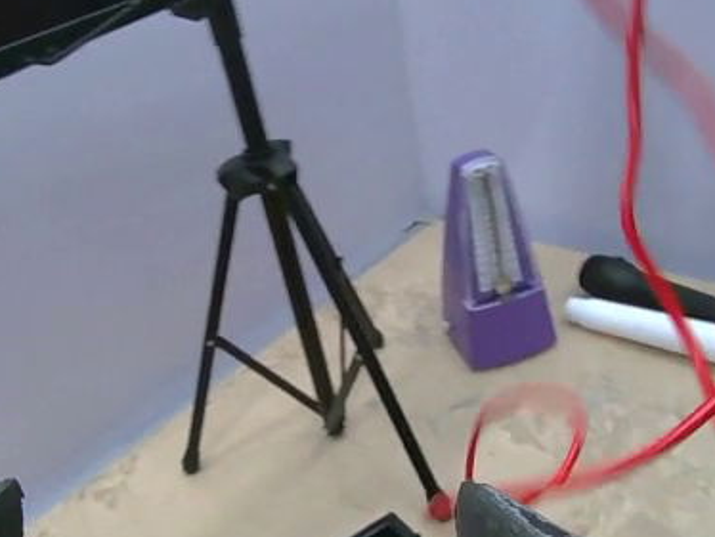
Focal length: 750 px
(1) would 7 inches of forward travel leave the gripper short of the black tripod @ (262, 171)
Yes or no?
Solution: Yes
